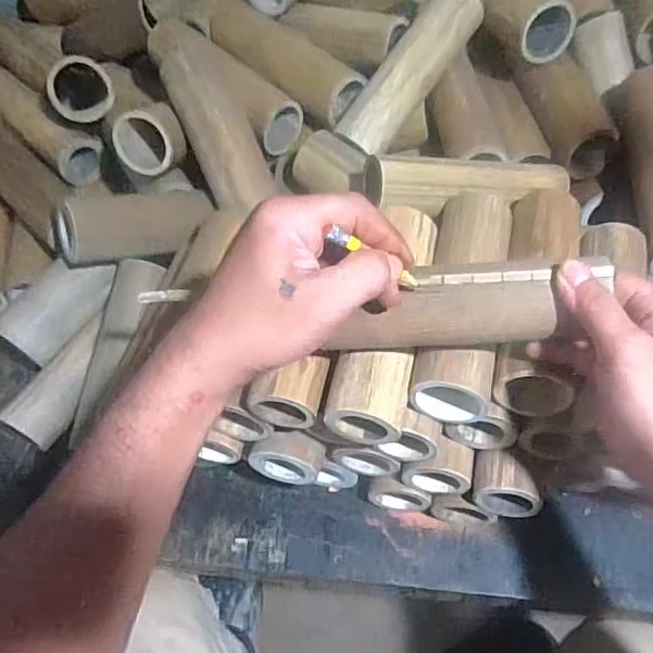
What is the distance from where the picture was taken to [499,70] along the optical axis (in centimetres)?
64.3

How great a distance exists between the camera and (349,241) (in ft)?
1.03

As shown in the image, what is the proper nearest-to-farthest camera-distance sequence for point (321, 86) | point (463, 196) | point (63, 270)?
point (463, 196) < point (63, 270) < point (321, 86)

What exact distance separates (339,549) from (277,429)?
0.442ft

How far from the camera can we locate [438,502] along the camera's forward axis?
49.4 centimetres

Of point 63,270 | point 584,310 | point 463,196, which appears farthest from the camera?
point 63,270

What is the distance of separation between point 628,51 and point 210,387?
0.51 m

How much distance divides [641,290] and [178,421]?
25.6 cm

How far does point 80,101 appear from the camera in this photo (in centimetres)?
67.3

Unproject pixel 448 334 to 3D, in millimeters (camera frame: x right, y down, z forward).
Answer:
(75, 5, 368)

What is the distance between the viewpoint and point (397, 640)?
3.001ft

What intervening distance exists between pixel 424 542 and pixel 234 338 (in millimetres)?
314

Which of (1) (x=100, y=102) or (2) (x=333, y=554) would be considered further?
(1) (x=100, y=102)

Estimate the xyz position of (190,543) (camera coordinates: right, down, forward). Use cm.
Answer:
(-11.5, 18.7, 51.9)

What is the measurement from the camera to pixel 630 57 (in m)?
0.56

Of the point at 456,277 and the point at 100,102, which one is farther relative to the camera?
the point at 100,102

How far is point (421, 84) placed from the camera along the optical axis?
585 mm

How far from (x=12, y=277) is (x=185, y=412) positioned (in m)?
0.45

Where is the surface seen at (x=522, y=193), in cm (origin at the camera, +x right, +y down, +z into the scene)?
(16.4, -11.0, 50.3)

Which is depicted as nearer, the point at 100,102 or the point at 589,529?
the point at 589,529

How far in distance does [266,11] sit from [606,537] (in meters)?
0.62

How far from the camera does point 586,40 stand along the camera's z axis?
22.44 inches

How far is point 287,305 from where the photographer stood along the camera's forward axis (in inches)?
11.60
